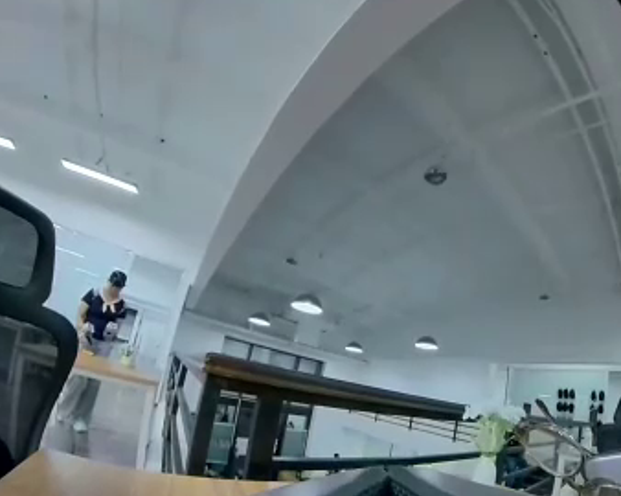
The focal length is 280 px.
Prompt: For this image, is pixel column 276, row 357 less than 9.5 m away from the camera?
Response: Yep

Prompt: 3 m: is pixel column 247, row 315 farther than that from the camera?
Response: Yep

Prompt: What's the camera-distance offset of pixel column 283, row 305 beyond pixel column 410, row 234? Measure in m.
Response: 2.66

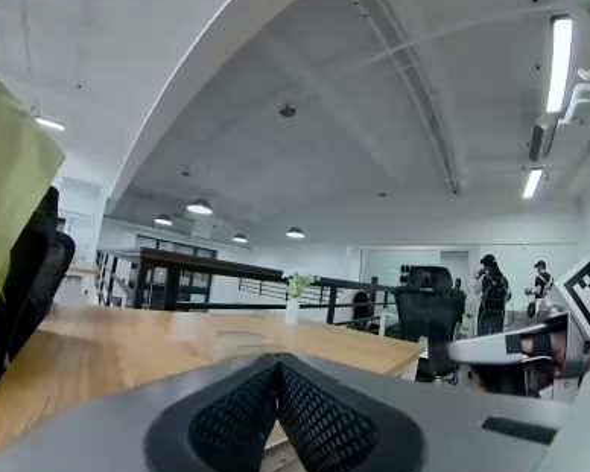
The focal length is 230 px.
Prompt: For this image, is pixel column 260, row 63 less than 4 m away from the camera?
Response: Yep

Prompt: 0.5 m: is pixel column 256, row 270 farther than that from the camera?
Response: Yep

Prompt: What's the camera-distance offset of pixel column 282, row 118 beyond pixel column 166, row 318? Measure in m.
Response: 2.79

